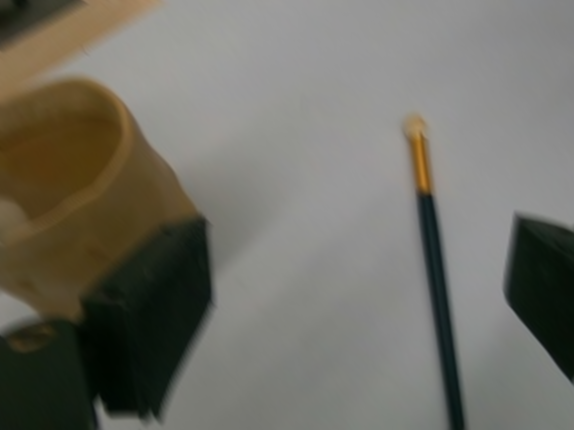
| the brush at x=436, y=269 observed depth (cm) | 16.8 |
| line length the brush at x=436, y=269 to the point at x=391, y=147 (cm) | 7.3 |
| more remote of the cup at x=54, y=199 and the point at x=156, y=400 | cup at x=54, y=199 |
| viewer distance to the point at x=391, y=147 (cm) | 20.8 |
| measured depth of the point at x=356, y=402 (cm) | 15.4 |
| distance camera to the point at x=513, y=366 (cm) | 14.9 |
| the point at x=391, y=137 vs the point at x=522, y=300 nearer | point at x=522, y=300 |
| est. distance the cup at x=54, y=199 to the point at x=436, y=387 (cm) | 18.6 |
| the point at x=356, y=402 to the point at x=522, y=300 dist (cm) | 9.0 |
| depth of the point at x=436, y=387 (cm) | 15.0 |
